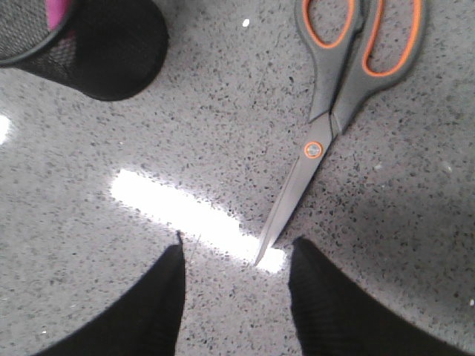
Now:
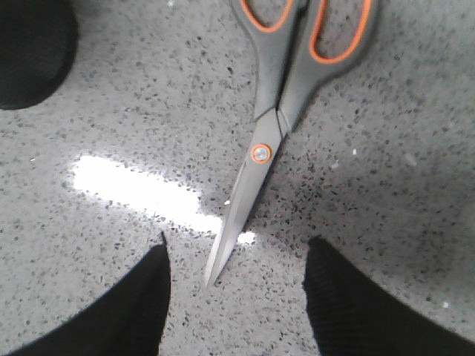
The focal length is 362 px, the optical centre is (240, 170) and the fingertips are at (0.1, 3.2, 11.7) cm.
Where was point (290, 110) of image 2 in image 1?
[342, 114]
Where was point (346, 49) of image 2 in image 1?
[394, 66]
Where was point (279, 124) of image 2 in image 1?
[331, 126]
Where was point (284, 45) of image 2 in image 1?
[340, 60]
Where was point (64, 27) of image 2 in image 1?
[157, 38]
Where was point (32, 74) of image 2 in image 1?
[129, 73]
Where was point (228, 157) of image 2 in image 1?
[283, 152]
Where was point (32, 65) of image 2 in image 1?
[128, 66]
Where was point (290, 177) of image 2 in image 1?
[337, 174]
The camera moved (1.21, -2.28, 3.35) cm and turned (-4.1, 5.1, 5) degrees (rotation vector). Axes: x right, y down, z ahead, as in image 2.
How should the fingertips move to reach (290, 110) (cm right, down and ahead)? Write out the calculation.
Match in image 1: (342, 114)
Lens distortion: small
With the camera's turn undone = (342, 114) rotated by (4.1, -5.1, -5) degrees = (303, 81)
Parallax in y = 81 − 110 = -29 px
Pixels from centre = 81 − 170 = -89 px
Depth = (focal length × move down − pixels from centre × move ahead) / parallax = (362 × (-2.28) − (-89) × 3.35) / (-29) = (-825.36 − (-298.15)) / (-29) = -527.21 / (-29) = 18.2 cm
Right of the camera = (x − centre x) × depth / focal length = (290 − 240) × 18.2 / 362 = 2.5 cm
Down from the camera = (y − centre y) × depth / focal length = (110 − 170) × 18.2 / 362 = -3.0 cm
From the fingertips = (right, down, depth) − fingertips = (2.5, -3.0, 18.2) − (0.1, 3.2, 11.7) = (2.4, -6.2, 6.5) cm
Between the fingers? no
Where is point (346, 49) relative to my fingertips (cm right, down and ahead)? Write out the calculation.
Match in image 1: (394, 66)
Lens distortion: small
With the camera's turn undone = (394, 66) rotated by (4.1, -5.1, -5) degrees = (350, 30)
Parallax in y = 30 − 49 = -19 px
Pixels from centre = 30 − 170 = -140 px
Depth = (focal length × move down − pixels from centre × move ahead) / parallax = (362 × (-2.28) − (-140) × 3.35) / (-19) = (-825.36 − (-469)) / (-19) = -356.36 / (-19) = 18.8 cm
Right of the camera = (x − centre x) × depth / focal length = (346 − 240) × 18.8 / 362 = 5.5 cm
Down from the camera = (y − centre y) × depth / focal length = (49 − 170) × 18.8 / 362 = -6.3 cm
From the fingertips = (right, down, depth) − fingertips = (5.5, -6.3, 18.8) − (0.1, 3.2, 11.7) = (5.4, -9.5, 7.1) cm
Between the fingers? no
